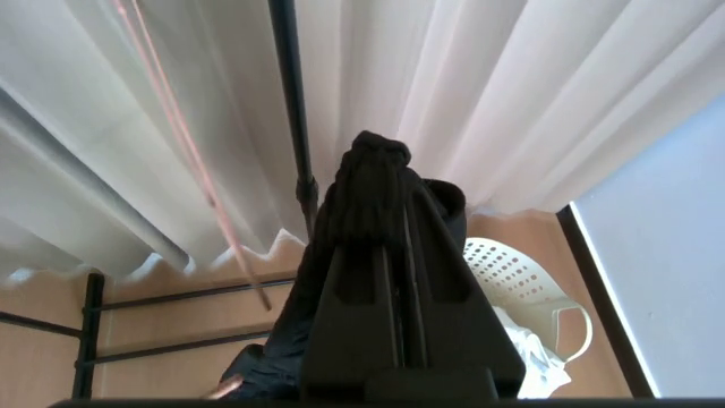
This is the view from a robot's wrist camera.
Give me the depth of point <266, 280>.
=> 1.304 meters
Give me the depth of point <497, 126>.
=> 0.873 meters
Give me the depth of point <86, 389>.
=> 1.103 meters
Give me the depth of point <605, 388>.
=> 1.230 meters
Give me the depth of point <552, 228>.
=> 1.472 meters
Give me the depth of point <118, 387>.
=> 1.125 meters
